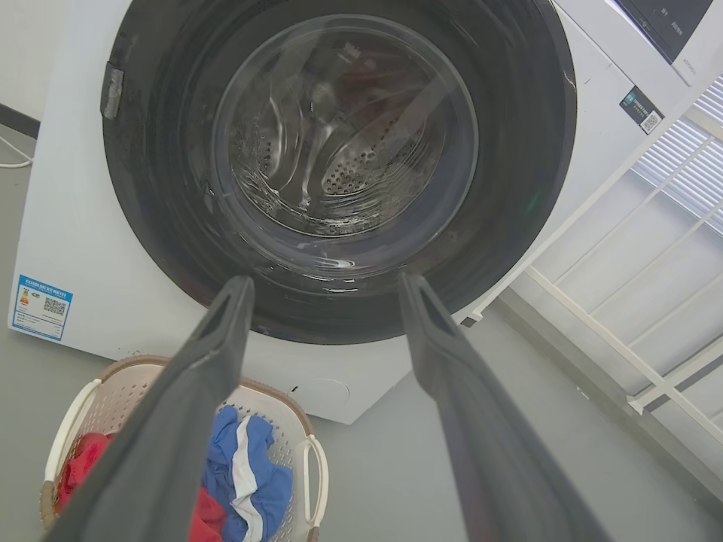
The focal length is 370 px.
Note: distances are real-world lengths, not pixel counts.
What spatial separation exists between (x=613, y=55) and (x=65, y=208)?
64.6 centimetres

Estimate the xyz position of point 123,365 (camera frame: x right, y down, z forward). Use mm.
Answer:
(-300, 119, 447)

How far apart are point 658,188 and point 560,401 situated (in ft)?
3.167

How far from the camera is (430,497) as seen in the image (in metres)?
0.778

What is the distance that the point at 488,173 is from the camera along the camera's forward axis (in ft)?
1.415

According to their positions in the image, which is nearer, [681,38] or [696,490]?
[681,38]

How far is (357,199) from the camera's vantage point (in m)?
0.501

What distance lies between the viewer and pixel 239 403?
551 millimetres

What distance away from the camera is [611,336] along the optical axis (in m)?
1.767

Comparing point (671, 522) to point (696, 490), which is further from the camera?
point (696, 490)

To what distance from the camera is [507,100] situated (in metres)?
0.377

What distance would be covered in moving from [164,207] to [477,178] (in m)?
0.361

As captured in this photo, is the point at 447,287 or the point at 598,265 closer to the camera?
the point at 447,287

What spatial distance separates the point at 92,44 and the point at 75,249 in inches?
9.84

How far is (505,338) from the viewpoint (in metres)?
1.668

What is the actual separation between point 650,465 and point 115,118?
2.023m

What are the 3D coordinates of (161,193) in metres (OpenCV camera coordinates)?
(-0.221, -0.086, 0.392)

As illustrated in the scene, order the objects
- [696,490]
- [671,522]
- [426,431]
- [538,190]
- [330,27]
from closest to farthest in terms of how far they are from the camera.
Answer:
1. [330,27]
2. [538,190]
3. [426,431]
4. [671,522]
5. [696,490]

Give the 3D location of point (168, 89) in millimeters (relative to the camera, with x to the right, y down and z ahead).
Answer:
(-187, -175, 338)

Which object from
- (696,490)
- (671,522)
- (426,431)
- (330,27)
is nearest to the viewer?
(330,27)

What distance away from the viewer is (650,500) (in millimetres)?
1297

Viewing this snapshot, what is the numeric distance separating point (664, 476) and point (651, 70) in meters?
1.739

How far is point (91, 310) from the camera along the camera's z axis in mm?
502
